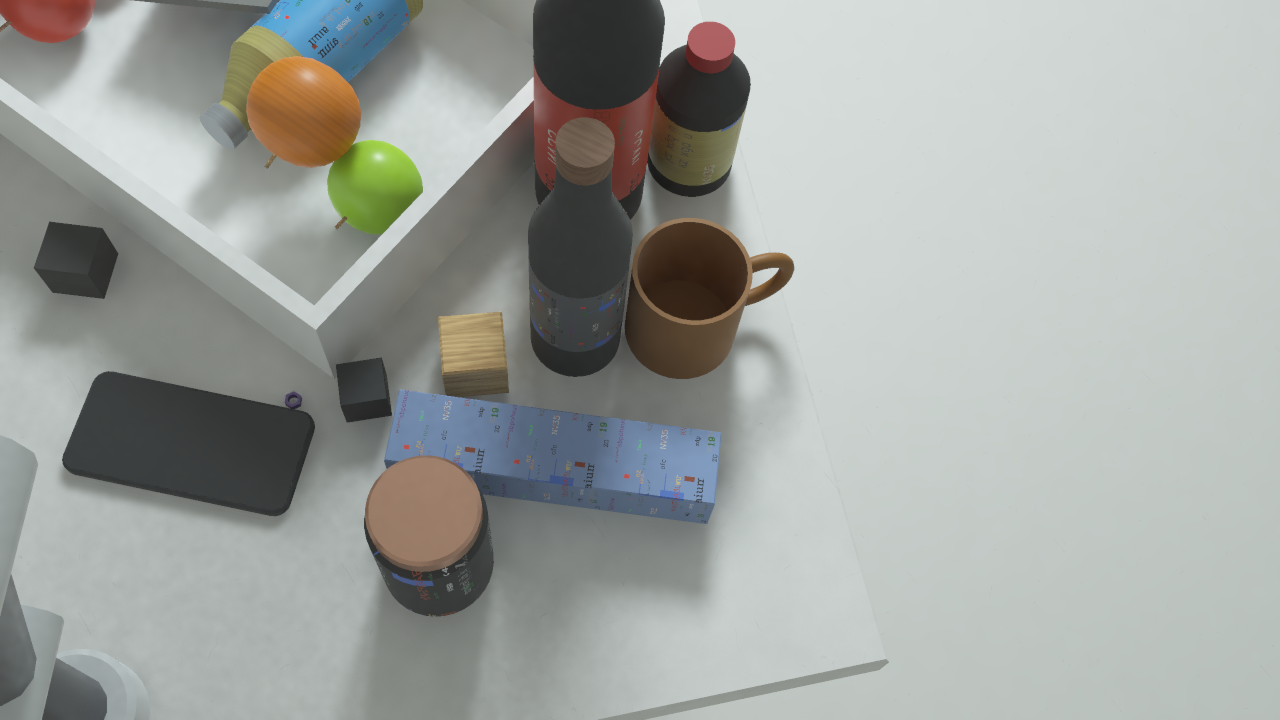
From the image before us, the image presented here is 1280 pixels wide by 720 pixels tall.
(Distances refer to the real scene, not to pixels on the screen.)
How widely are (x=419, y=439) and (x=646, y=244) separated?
184 mm

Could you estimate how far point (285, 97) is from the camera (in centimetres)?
79.2

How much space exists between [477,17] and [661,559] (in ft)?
1.417

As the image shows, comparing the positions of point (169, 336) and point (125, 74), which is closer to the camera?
point (169, 336)

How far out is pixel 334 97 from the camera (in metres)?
0.803

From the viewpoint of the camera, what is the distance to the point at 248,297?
2.673 feet

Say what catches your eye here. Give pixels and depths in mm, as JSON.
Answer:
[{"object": "block", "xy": [473, 354], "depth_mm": 810}, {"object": "bottle", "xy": [579, 256], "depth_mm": 714}]

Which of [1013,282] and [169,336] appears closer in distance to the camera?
[169,336]

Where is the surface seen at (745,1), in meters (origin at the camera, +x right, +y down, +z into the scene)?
(0.161, -0.546, 1.967)

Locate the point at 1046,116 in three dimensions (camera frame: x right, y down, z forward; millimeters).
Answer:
(603, -361, 1917)

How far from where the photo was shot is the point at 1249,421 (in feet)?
5.691

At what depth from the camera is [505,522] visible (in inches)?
31.84

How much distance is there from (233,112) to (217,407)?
19.9cm

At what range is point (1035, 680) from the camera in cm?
157.2

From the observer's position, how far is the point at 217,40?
93.8cm

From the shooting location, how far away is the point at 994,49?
1.961m

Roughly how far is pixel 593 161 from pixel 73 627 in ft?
1.381
